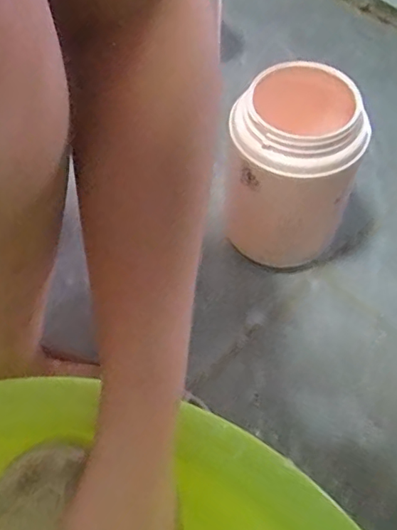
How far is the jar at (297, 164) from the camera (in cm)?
53.4
